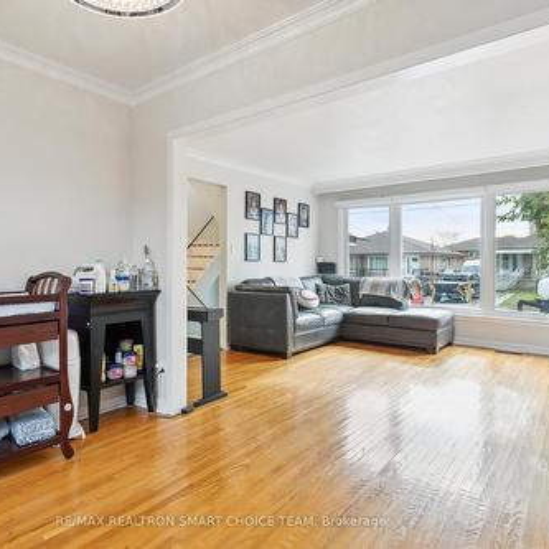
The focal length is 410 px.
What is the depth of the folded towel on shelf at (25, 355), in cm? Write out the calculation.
Edge pixels: (11, 357), (39, 357)
True size ≈ 16.4 cm
Apparent size = 39 - 11 = 28 px
Depth = focal length · true size / apparent size = 410 · 16.4 / 28 = 240.1 cm
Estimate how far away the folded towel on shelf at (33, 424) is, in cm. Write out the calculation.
Edge pixels: (10, 435), (56, 419)
True size ≈ 25.8 cm
Apparent size = √((56 - 10)² + (435 - 419)²) = 49 px
Depth = focal length · true size / apparent size = 410 · 25.8 / 49 = 215.9 cm
